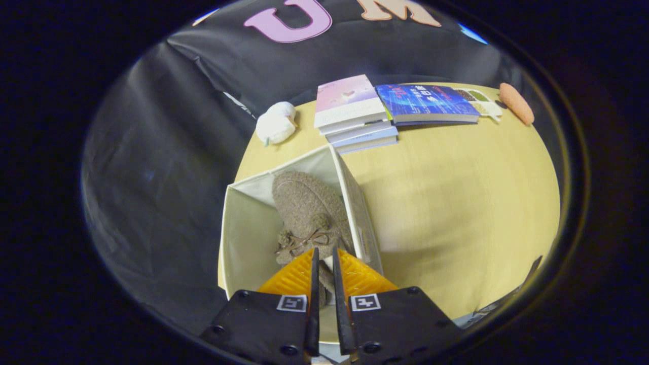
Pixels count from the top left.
Q1. in the picture how much farther away pixel (211,121) is than pixel (264,122)
A: 0.10 m B: 0.07 m
A1. A: 0.10 m

Q2. Pixel (403,260) is how far from the camera?
A: 0.15 m B: 0.25 m
A2. B: 0.25 m

Q3. Pixel (258,133): how much farther than pixel (341,219)?
A: 0.07 m B: 0.14 m C: 0.28 m D: 0.04 m
A3. C: 0.28 m

Q4. From the camera's viewpoint, is pixel (435,82) closer in than pixel (294,278)?
A: No B: Yes
A4. A: No

